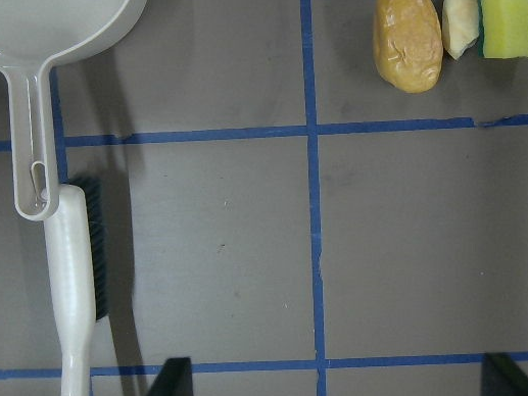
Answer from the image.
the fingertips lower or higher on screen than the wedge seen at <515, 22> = Lower.
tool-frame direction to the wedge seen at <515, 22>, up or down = Up.
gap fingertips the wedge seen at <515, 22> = 34.6 centimetres.
